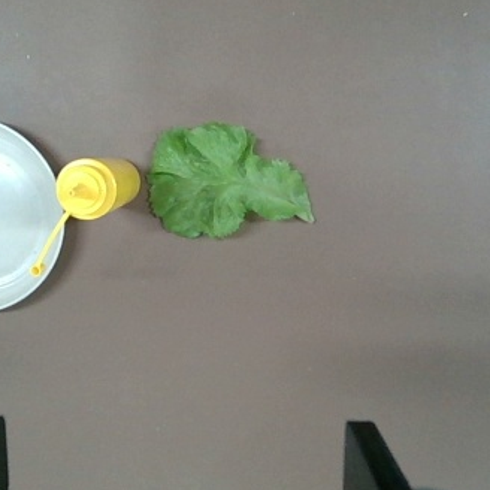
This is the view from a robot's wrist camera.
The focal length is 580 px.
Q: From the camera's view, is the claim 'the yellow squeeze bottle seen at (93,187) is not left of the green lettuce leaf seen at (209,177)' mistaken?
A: yes
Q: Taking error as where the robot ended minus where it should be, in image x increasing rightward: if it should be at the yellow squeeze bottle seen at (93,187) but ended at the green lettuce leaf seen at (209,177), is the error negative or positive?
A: positive
